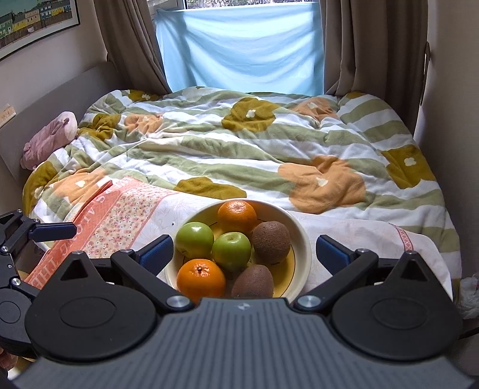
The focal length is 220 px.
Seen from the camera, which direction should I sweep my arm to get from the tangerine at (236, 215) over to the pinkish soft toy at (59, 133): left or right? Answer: Left
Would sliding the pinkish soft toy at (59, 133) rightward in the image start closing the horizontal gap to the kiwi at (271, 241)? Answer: Yes
